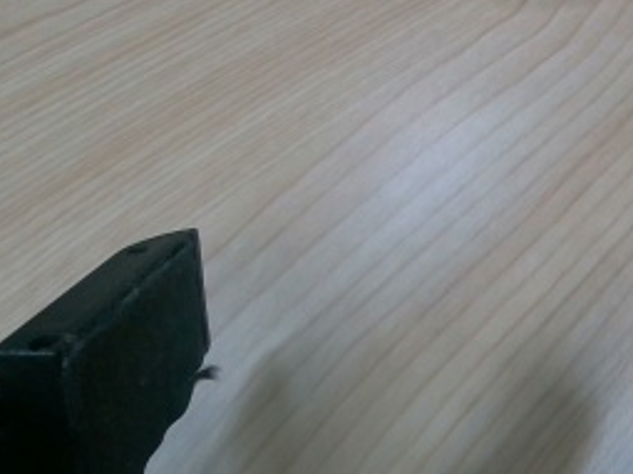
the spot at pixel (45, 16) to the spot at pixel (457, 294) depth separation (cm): 5.3
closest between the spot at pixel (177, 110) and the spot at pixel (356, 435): spot at pixel (356, 435)
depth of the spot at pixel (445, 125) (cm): 14.3
